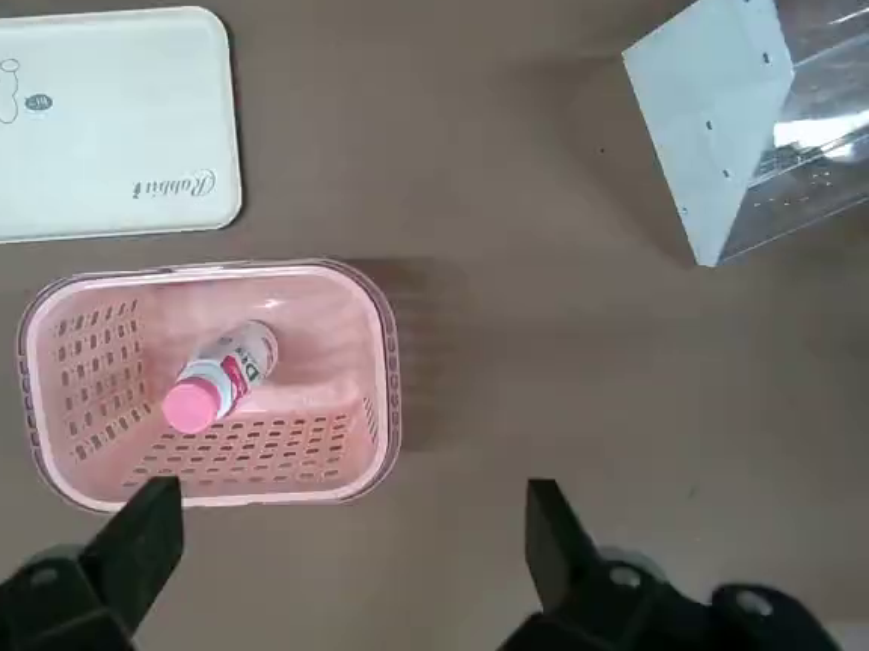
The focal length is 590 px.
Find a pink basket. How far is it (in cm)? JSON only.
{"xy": [106, 341], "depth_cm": 55.5}
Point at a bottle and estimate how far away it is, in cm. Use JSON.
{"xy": [216, 378], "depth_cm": 45.5}
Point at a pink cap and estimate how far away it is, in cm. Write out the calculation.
Location: (190, 406)
Opposite edges: (171, 426), (213, 384)
Span in the image = √((213 − 171)² + (426 − 384)²) = 59 px
Physical span ≈ 4.2 cm
Distance from the camera = focal length × physical span / span in the image = 590 × 4.2 / 59 = 42.0 cm
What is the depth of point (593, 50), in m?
0.59
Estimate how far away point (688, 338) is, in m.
0.63
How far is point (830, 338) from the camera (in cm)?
63.4
